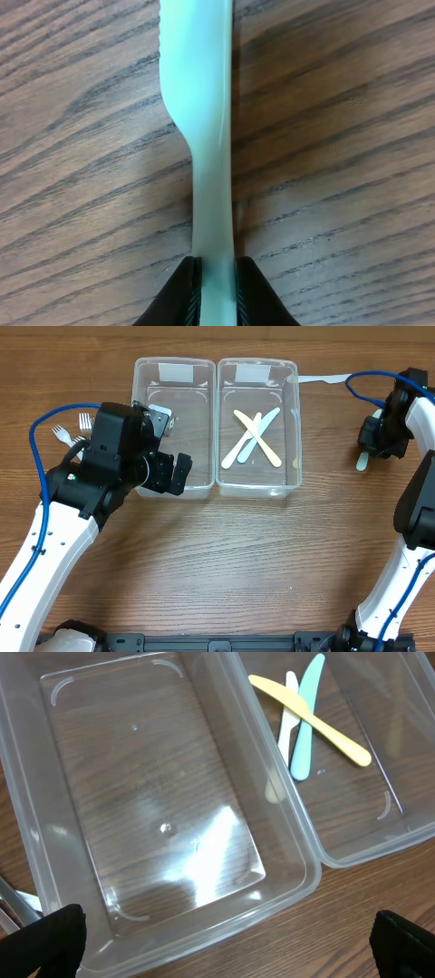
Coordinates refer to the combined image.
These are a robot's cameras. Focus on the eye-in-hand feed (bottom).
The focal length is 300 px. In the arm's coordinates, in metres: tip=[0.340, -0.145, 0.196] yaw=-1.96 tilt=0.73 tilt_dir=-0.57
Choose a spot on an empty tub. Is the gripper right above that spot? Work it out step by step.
Empty tub: at (148, 788)
Spot straight below the gripper: (195, 901)
Offset right in the image ~ -0.056 m
Offset up in the image ~ 0.114 m
Image right, in the arm's axes = (cos(yaw), sin(yaw)) = (cos(-1.96), sin(-1.96)) = (-0.379, -0.925)
Image up, in the arm's axes = (-sin(yaw), cos(yaw)) = (0.925, -0.379)
Move = offset right * image right + offset up * image up = -0.056 * (-0.379, -0.925) + 0.114 * (0.925, -0.379) = (0.127, 0.009) m
Goal = tip + move = (0.340, -0.145) + (0.127, 0.009) = (0.467, -0.136) m
Distance to move = sqrt(0.127**2 + 0.009**2) = 0.127 m
Lined up (within 0.02 m)? 0.127 >= 0.02, so no
